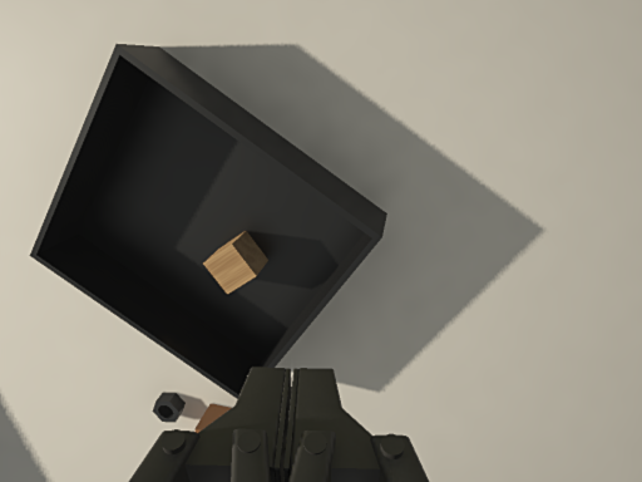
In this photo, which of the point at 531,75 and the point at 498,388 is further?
the point at 498,388

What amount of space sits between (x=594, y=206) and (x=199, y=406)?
38.8 cm

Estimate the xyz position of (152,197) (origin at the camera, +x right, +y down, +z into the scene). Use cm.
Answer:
(-14.0, -3.6, 37.5)

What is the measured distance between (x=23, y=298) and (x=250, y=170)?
281mm

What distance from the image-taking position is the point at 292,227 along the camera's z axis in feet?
1.178

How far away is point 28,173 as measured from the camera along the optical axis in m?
0.394

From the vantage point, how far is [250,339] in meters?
0.407

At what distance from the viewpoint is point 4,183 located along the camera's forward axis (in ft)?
1.321

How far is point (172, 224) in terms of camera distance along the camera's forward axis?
38.0 centimetres

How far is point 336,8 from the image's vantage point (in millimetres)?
300

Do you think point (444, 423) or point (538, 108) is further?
point (444, 423)

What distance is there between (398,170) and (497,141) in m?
0.069

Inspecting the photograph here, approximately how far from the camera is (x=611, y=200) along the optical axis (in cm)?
30.8

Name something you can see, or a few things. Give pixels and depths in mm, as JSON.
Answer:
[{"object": "nut", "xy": [168, 407], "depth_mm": 460}, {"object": "cube", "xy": [236, 262], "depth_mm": 345}, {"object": "bin", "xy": [188, 205], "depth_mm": 370}]

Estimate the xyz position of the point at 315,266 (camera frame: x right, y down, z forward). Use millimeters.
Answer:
(-5, 21, 368)

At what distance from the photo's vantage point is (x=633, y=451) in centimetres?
37.4

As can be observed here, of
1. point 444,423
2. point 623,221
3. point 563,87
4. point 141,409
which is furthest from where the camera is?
point 141,409

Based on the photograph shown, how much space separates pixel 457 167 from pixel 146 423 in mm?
403
